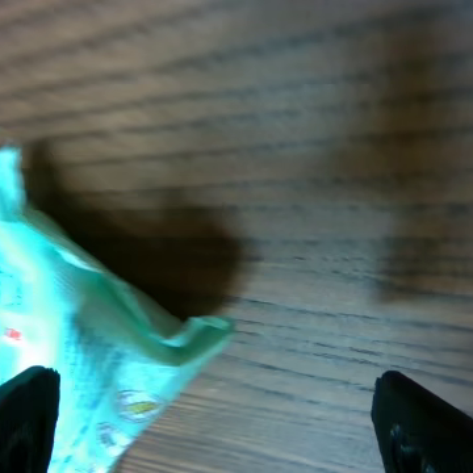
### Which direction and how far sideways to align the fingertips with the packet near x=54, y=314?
4 cm left

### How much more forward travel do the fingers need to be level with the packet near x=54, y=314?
about 2 cm

